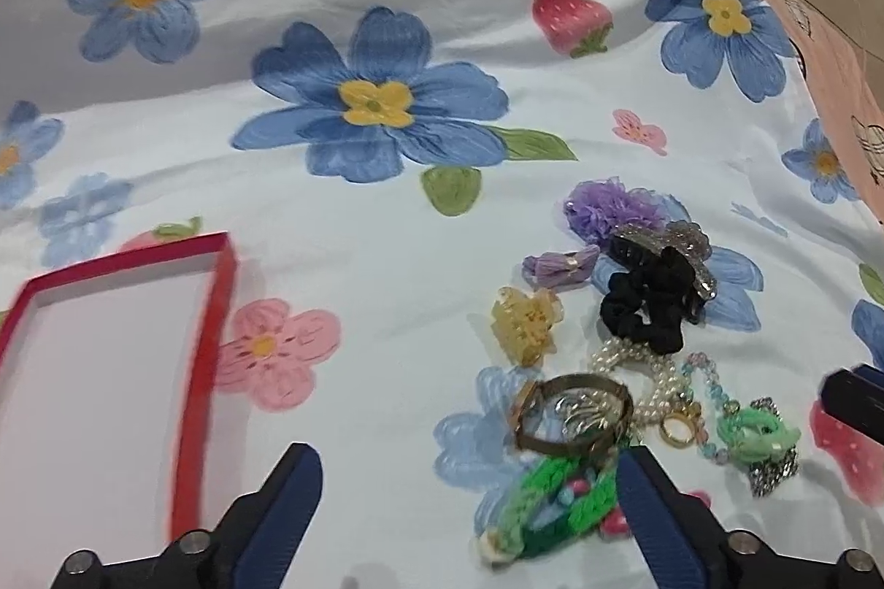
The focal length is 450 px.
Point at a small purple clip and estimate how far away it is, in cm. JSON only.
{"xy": [552, 271], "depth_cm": 28.4}
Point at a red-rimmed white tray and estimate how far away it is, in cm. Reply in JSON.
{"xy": [118, 354], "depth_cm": 22.6}
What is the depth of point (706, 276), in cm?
28.8
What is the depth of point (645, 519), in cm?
9.3
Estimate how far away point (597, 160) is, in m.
0.424
